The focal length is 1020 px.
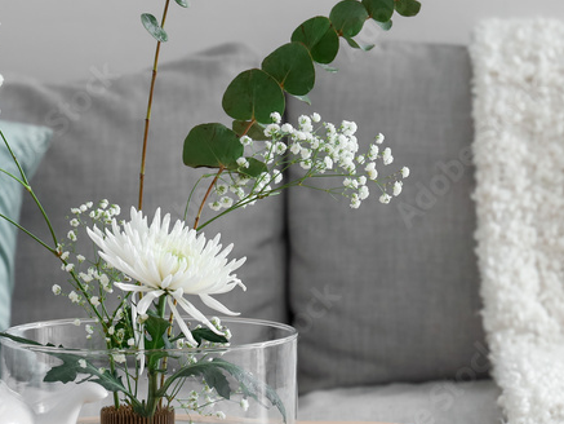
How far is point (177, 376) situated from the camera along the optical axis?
0.71 meters

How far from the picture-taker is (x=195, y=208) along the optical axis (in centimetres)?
147

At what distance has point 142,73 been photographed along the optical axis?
5.00ft

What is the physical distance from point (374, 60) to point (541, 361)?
531mm

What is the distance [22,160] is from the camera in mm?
1392

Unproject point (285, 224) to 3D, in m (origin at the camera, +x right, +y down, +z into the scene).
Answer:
(0.01, 0.02, 1.51)

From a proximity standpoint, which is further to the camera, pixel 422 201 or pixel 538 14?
pixel 538 14

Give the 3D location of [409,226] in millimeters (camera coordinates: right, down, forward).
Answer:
(179, 21, 1431)

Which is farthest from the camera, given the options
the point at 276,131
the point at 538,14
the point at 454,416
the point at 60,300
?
the point at 538,14

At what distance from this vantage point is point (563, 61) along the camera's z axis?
1444 mm

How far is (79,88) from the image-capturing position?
1.52 m

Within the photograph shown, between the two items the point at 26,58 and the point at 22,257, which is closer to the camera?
the point at 22,257

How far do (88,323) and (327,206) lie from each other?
0.73m

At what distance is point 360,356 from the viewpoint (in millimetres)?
1413

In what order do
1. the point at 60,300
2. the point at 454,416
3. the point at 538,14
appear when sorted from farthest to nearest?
1. the point at 538,14
2. the point at 60,300
3. the point at 454,416

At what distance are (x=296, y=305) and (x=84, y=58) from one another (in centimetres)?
63

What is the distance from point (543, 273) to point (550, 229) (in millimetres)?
62

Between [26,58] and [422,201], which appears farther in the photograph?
[26,58]

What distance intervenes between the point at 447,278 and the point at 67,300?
0.52m

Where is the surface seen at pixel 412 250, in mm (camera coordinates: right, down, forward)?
(182, 53, 1425)

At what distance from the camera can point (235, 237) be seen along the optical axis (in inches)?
56.1

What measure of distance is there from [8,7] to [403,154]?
0.77m

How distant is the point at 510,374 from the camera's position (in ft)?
3.81
